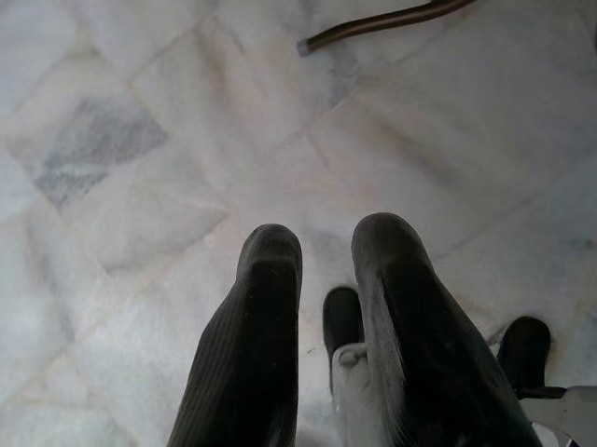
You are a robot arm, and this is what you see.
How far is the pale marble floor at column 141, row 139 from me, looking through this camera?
0.689 m.
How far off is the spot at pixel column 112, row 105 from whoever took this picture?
0.697 m.
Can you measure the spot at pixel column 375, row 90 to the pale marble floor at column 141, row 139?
0.431 m.
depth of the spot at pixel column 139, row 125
0.691 m.
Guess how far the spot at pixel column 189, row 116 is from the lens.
0.684 m.
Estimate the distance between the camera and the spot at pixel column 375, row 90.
0.665 m.
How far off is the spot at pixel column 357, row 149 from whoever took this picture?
0.661 m.
